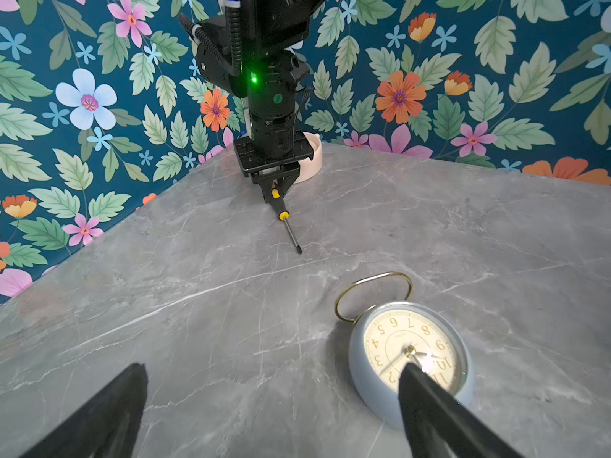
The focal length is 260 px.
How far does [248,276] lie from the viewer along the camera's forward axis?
0.333 m

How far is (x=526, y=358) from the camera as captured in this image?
24.5 cm

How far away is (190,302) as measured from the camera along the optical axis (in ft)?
1.023

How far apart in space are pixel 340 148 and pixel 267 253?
0.951 feet

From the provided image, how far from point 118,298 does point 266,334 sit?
22.2 cm

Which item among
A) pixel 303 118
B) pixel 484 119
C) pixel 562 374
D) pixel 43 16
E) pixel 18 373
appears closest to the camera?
pixel 562 374

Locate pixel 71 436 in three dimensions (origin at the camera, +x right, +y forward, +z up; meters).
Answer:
(-0.055, 0.054, -0.046)

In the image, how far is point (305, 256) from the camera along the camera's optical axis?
34.8 cm

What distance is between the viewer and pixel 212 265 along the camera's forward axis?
0.353 metres

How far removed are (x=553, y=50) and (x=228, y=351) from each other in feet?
1.807

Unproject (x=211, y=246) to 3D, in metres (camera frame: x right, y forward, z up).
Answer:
(-0.147, 0.380, -0.025)

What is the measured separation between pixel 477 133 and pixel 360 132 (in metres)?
0.208

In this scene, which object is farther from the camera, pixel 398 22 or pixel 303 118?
pixel 303 118

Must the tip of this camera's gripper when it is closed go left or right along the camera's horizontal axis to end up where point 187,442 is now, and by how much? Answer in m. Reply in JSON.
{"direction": "left", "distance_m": 0.090}

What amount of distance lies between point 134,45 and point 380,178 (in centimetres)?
48.9

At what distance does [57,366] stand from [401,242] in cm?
44.2

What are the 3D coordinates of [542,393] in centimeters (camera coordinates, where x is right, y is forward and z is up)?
(18.5, 22.6, -12.2)

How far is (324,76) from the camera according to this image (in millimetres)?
550

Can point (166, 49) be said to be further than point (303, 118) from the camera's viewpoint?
No

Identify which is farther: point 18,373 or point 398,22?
point 398,22

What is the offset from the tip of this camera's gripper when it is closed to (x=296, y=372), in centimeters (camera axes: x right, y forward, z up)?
(0.3, 15.3, -7.8)

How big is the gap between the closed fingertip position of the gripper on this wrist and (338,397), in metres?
0.167

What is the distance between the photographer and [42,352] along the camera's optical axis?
27.8 cm

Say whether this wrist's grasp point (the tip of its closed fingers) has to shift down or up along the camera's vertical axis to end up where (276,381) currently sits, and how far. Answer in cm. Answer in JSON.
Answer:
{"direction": "down", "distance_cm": 8.5}

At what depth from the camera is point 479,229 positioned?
354 mm

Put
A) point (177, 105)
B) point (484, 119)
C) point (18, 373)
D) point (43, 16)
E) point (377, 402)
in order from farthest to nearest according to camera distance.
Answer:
1. point (177, 105)
2. point (484, 119)
3. point (43, 16)
4. point (18, 373)
5. point (377, 402)

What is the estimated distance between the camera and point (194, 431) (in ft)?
0.710
